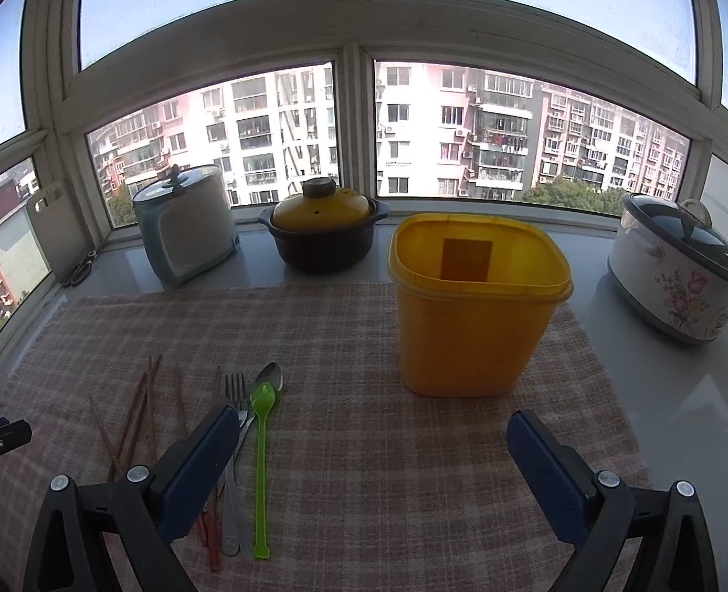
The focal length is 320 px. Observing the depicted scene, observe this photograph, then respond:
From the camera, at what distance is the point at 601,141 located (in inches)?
20.06

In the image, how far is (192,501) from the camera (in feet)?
0.221

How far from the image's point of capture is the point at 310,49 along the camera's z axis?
1.372 ft

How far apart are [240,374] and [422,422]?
197 millimetres

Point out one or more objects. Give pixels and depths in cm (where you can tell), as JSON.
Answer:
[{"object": "floral rice cooker", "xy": [678, 273]}, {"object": "yellow container", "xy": [473, 310], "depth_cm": 21.0}, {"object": "chopsticks", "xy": [136, 423], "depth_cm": 26.6}]

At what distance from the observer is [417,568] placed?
0.170 metres

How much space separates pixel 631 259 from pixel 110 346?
76.8 cm

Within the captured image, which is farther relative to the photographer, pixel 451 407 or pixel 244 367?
pixel 244 367

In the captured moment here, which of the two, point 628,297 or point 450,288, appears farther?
point 628,297

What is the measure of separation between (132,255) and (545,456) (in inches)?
30.75

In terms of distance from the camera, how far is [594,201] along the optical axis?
603 millimetres

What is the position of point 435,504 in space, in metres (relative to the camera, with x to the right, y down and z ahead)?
(0.056, 0.163, 0.211)

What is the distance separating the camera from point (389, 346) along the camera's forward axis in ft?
1.153

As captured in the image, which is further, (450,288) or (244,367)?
(244,367)

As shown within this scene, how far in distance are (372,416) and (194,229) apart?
0.383 meters

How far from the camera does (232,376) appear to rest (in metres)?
0.325

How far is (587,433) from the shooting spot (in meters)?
0.239

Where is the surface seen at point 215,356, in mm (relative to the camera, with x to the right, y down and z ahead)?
(-175, 70, 347)
